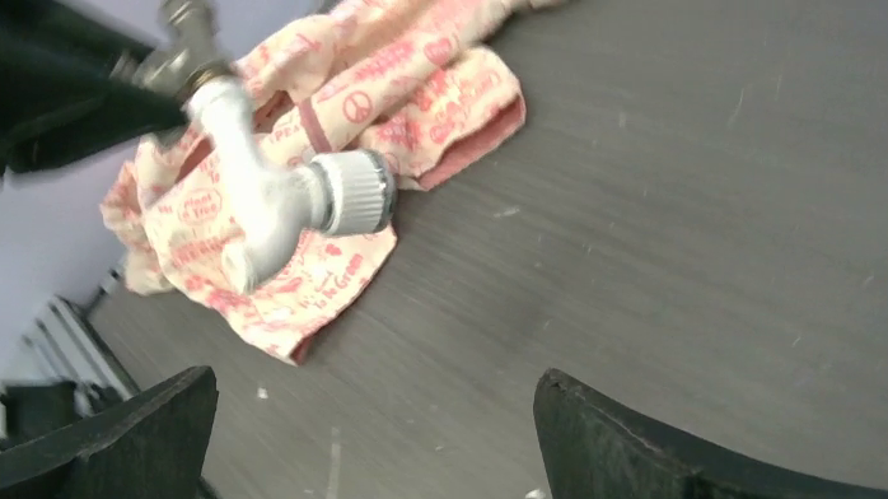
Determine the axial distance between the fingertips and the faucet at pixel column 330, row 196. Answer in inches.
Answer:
About 4.0 in.
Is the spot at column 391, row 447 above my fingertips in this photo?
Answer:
No.
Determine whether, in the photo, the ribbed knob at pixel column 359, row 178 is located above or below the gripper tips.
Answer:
The ribbed knob at pixel column 359, row 178 appears above the gripper tips in the photo.
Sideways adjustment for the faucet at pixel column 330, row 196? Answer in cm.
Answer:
1.8 cm left to line up with the faucet at pixel column 330, row 196.
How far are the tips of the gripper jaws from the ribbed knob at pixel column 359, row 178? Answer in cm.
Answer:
About 11.2 cm.
